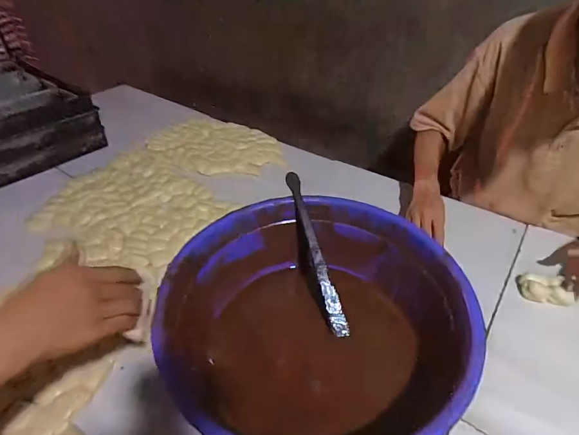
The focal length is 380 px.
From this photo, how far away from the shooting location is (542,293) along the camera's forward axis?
0.669 m

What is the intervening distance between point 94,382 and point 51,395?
0.056 m

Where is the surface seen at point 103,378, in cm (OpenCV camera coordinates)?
(-28.0, 24.4, 57.0)

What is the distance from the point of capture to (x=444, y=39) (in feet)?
3.371

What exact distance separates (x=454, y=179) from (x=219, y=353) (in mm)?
722

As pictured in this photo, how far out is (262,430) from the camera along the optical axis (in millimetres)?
553

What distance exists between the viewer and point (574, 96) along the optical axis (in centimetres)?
69.7

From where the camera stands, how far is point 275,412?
0.569 metres

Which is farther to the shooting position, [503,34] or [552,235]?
[552,235]

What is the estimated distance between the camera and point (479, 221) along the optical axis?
0.849 metres

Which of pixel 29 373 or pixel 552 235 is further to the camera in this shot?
pixel 552 235

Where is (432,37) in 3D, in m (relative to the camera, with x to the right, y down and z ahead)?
(0.401, -0.505, 1.056)

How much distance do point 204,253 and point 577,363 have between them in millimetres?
687

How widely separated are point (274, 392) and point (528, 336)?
507 millimetres

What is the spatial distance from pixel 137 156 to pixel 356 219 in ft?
2.196

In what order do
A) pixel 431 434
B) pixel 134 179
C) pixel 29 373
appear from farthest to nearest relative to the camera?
1. pixel 134 179
2. pixel 29 373
3. pixel 431 434

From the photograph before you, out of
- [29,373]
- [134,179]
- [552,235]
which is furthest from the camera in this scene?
[134,179]

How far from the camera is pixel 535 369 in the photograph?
706 millimetres

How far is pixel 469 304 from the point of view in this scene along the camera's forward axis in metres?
0.494

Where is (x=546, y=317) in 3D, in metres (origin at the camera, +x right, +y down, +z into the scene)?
(0.491, 0.191, 0.720)

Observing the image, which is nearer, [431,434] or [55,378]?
[431,434]

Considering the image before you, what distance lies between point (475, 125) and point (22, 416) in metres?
0.979

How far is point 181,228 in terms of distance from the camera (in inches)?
32.90
